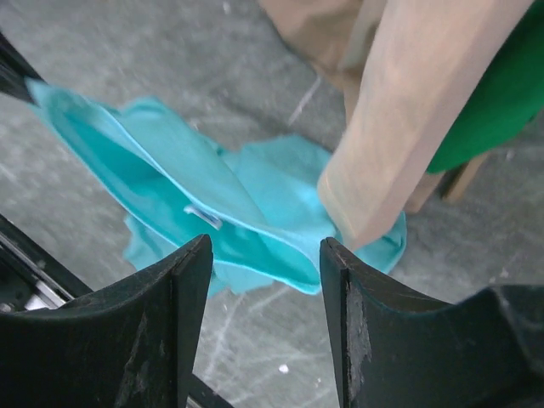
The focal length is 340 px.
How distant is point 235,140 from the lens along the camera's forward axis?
0.455 meters

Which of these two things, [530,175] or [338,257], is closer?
[338,257]

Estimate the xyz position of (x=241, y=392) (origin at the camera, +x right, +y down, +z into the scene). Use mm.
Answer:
(-45, 232, 404)

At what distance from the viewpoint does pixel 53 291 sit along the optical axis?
1.472 feet

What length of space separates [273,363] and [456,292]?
0.237m

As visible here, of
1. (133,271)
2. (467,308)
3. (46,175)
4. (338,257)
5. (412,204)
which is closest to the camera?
(467,308)

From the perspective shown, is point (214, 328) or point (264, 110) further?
point (264, 110)

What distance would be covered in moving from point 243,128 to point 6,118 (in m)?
0.364

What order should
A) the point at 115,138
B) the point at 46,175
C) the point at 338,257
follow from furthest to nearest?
the point at 46,175, the point at 115,138, the point at 338,257

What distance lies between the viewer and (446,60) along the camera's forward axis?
0.107 meters

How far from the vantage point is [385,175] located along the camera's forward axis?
156mm

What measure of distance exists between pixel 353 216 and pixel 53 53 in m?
0.549

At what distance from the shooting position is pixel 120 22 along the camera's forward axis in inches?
19.83

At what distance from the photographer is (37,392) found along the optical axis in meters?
0.048

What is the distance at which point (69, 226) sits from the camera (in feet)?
1.509

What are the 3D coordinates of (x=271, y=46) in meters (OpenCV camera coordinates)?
(-0.010, -0.220, 0.472)

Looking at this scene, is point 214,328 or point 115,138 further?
point 214,328

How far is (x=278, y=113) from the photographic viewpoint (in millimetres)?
456

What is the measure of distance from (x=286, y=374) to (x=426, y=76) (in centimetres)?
38.4

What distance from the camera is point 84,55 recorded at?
0.500m

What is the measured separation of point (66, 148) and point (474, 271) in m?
0.572

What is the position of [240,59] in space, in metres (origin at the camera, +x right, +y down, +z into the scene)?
(-0.053, -0.202, 0.474)

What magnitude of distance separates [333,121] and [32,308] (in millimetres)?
475
